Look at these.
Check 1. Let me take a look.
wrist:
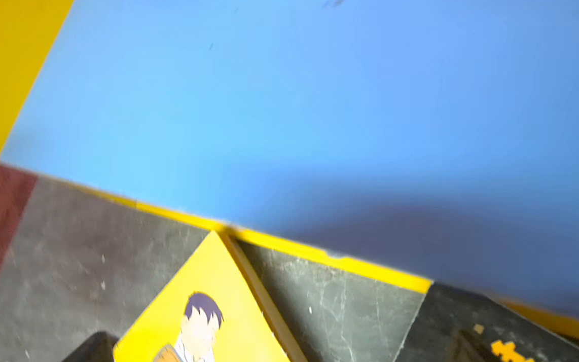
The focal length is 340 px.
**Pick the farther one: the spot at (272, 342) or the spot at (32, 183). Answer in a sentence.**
My answer is the spot at (32, 183).

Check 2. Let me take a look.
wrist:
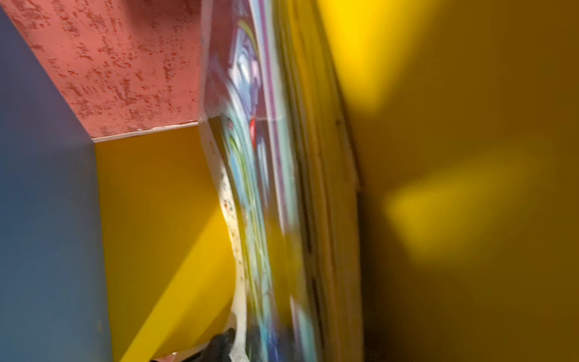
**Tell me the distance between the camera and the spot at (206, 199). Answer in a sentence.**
The depth is 34.2 centimetres.

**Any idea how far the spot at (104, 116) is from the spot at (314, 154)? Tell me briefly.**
Approximately 57.6 centimetres.

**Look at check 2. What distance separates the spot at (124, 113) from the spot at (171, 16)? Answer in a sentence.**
It's about 24.0 centimetres.

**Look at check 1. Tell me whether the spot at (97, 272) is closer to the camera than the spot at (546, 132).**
no

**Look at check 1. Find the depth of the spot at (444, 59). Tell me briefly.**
Somewhere near 11.1 centimetres.

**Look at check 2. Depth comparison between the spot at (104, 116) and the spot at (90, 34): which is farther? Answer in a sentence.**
It would be the spot at (104, 116).

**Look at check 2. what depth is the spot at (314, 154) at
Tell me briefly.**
Maybe 7.5 centimetres.

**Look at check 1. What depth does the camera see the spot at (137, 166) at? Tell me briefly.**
Close to 17.0 centimetres.

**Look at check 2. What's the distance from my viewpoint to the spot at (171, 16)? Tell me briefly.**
Around 37.8 centimetres.

